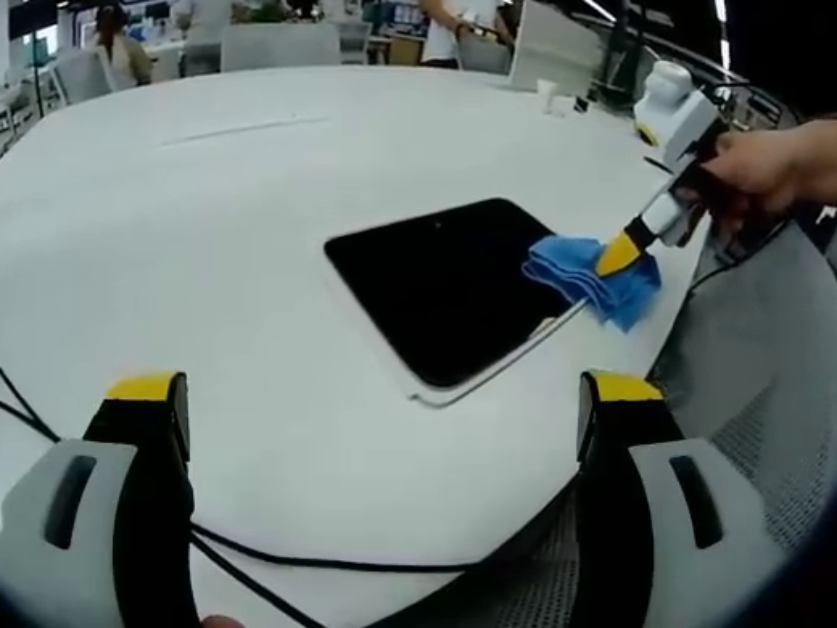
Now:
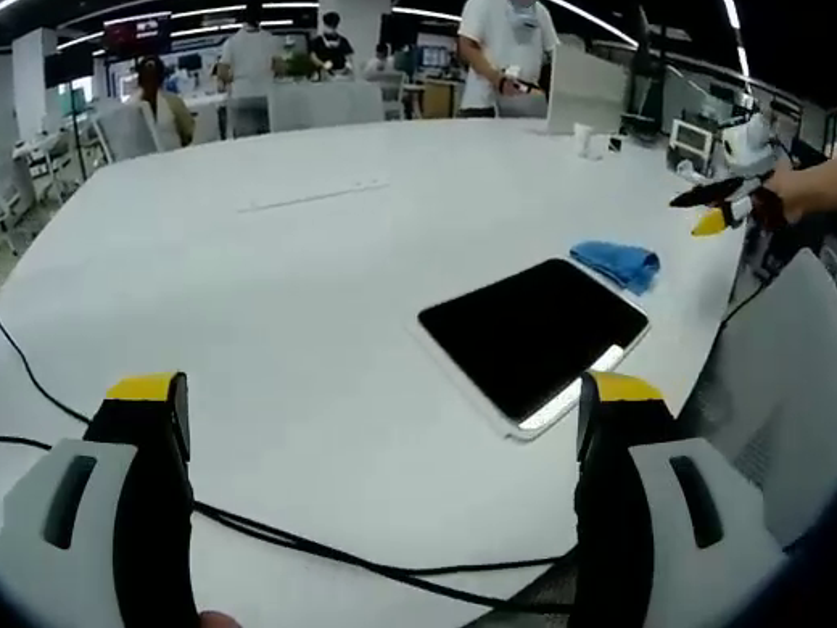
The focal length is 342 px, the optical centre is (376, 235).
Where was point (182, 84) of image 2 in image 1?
[147, 32]
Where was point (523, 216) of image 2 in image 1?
[469, 157]
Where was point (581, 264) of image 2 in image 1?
[529, 210]
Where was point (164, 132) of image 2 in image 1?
[120, 76]
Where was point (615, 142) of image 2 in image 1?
[581, 103]
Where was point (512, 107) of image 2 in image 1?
[477, 61]
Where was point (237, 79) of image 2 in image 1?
[196, 25]
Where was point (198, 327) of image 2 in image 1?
[101, 257]
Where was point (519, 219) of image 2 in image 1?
[463, 160]
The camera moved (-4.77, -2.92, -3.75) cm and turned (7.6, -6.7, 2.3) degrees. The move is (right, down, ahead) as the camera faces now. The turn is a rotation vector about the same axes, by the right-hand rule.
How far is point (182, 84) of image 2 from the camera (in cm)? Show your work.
Same point in image 1: (147, 32)
Lens distortion: too large to triangulate
Depth ≈ 415.0 cm
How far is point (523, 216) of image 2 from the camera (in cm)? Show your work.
Same point in image 1: (469, 157)
Lens distortion: too large to triangulate
Depth ≈ 53.7 cm
